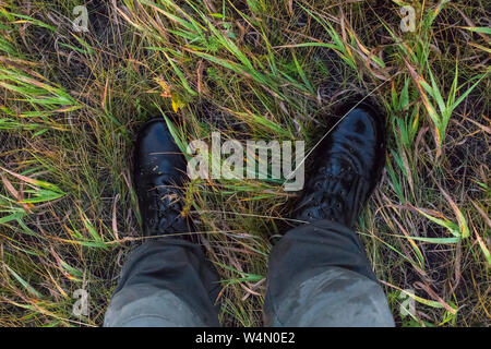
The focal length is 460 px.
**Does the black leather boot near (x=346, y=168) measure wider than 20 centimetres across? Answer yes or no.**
No

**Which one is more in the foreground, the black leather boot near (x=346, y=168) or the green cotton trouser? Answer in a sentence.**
The closer one is the green cotton trouser.

